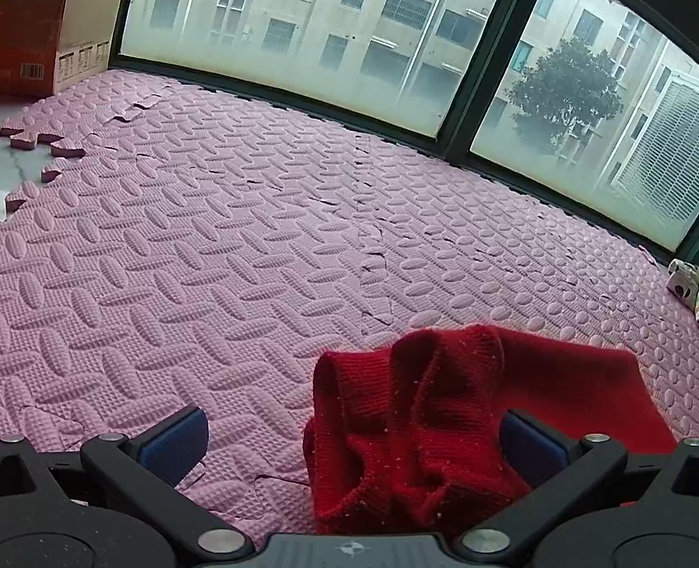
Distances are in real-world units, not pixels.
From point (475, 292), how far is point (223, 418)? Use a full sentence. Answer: From point (475, 292) to point (223, 418) it is 9.8in.
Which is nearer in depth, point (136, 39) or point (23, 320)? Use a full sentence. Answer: Of point (136, 39) and point (23, 320), the shallower in depth is point (23, 320).
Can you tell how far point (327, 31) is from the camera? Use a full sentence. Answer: From the lens, point (327, 31) is about 24.8in away.
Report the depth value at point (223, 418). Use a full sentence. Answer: By my estimate, point (223, 418) is 7.9in from the camera.
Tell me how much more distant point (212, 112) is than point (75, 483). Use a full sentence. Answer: The extra depth of point (212, 112) over point (75, 483) is 17.7in.
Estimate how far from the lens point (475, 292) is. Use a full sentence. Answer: In this image, the depth of point (475, 292) is roughly 14.8in.
